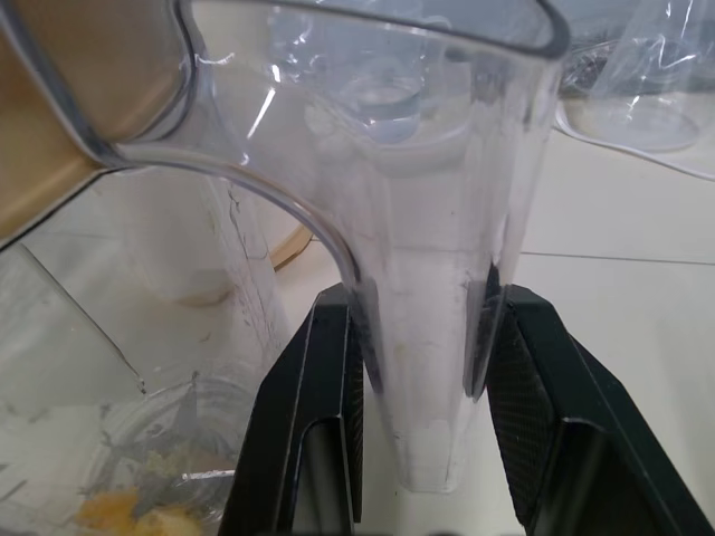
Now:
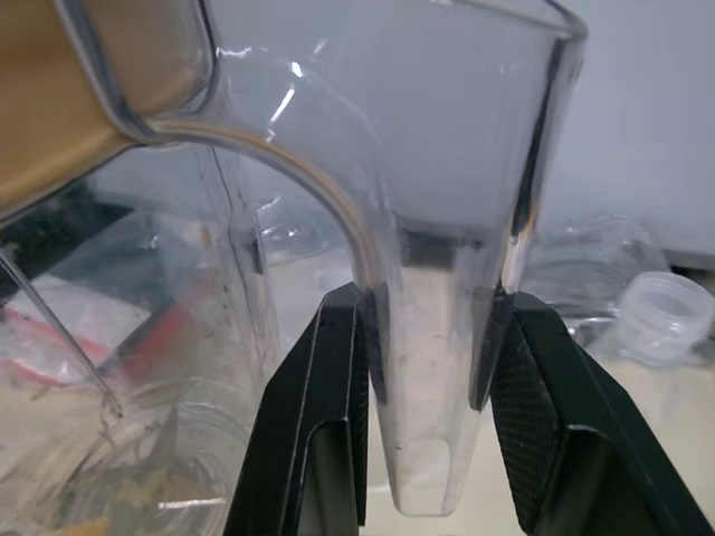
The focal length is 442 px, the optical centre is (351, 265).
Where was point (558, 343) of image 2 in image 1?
on the gripper
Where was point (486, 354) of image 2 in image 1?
on the gripper
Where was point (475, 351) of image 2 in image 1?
moved
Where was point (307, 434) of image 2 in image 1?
on the gripper
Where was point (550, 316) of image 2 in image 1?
on the gripper
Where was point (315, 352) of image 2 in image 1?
on the gripper
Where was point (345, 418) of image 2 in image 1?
on the gripper
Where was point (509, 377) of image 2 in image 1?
on the gripper
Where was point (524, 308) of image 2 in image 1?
on the gripper
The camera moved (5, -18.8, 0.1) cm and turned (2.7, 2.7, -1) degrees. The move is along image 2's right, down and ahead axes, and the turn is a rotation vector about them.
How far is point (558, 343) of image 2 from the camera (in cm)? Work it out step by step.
In image 1: it moves with the camera, so can't triangulate
Depth by eye ≈ 6.9 cm
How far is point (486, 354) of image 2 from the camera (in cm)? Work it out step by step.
In image 1: it moves with the camera, so can't triangulate
Depth by eye ≈ 7.8 cm
